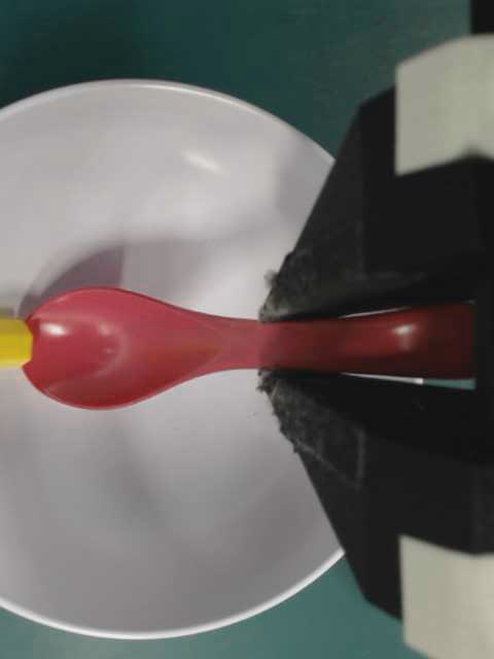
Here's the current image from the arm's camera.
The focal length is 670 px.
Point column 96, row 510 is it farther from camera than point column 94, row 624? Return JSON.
{"answer": true}
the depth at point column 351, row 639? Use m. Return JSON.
{"answer_m": 0.274}
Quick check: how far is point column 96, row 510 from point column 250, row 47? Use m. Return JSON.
{"answer_m": 0.165}
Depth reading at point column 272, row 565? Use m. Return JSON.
{"answer_m": 0.203}
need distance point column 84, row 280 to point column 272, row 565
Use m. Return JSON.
{"answer_m": 0.109}
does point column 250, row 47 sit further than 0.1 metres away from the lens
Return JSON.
{"answer": true}
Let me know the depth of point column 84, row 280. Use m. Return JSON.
{"answer_m": 0.221}
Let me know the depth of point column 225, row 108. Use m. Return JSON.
{"answer_m": 0.166}
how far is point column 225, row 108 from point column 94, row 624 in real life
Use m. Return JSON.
{"answer_m": 0.144}
